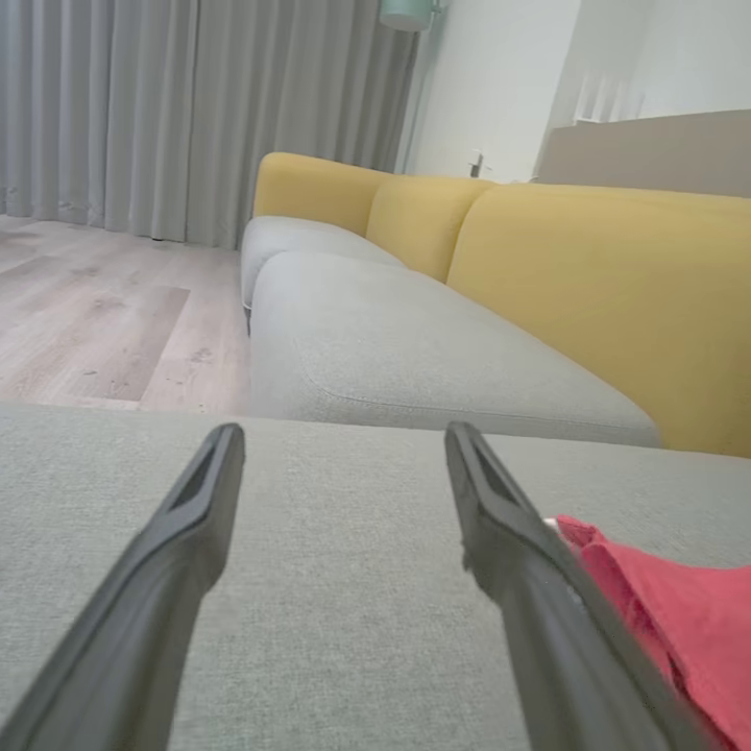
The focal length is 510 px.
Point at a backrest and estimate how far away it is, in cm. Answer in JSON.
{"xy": [742, 306], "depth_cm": 69.2}
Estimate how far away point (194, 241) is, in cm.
347.2
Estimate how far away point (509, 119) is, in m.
2.003
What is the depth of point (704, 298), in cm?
74.9
